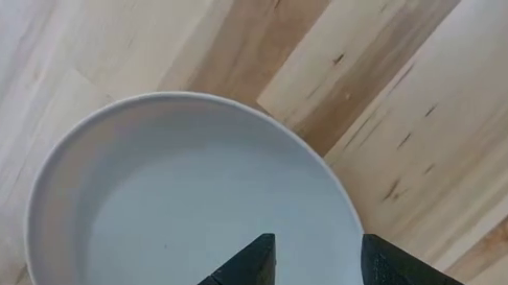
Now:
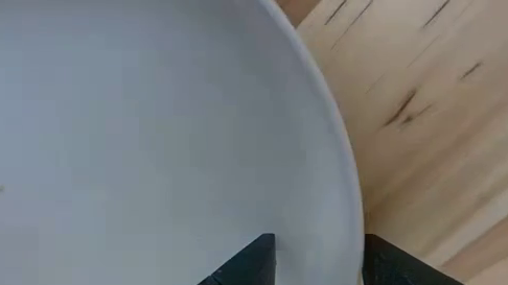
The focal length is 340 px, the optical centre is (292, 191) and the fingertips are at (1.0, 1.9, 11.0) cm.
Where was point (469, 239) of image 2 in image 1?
[444, 267]
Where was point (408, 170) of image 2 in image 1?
[397, 228]
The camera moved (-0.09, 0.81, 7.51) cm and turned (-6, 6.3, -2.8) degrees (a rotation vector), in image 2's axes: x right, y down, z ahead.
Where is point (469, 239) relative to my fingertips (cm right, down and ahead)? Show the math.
Match in image 1: (444, 267)
Lens distortion: small
With the camera's turn undone = (444, 267) rotated by (6, -6.3, 2.8) degrees = (396, 234)
Shift in x = 396 - 469 = -73 px
Pixels from centre = 396 - 292 = 104 px
Depth = (focal length * move right - pixels from centre * move ahead) / shift = (340 * (-0.09) - 104 * 7.51) / (-73) = (-30.6 - 781.04) / (-73) = -811.64 / (-73) = 11.1 cm
Right of the camera = (x - centre x) * depth / focal length = (469 - 292) * 11.1 / 340 = 5.8 cm
Down from the camera = (y - centre y) * depth / focal length = (239 - 191) * 11.1 / 340 = 1.6 cm
From the fingertips = (right, down, depth) - fingertips = (5.8, 1.6, 11.1) - (1.0, 1.9, 11.0) = (4.8, -0.3, 0.1) cm
Is that point where the fingertips would close? maybe
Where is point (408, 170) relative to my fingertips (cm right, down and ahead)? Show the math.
Match in image 1: (397, 228)
Lens distortion: small
With the camera's turn undone = (397, 228) rotated by (6, -6.3, 2.8) degrees = (356, 196)
Shift in x = 356 - 408 = -52 px
Pixels from centre = 356 - 292 = 64 px
Depth = (focal length * move right - pixels from centre * move ahead) / shift = (340 * (-0.09) - 64 * 7.51) / (-52) = (-30.6 - 480.64) / (-52) = -511.24 / (-52) = 9.8 cm
Right of the camera = (x - centre x) * depth / focal length = (408 - 292) * 9.8 / 340 = 3.3 cm
Down from the camera = (y - centre y) * depth / focal length = (170 - 191) * 9.8 / 340 = -0.6 cm
From the fingertips = (right, down, depth) - fingertips = (3.3, -0.6, 9.8) - (1.0, 1.9, 11.0) = (2.3, -2.5, -1.2) cm
Is that point where the fingertips would close? no
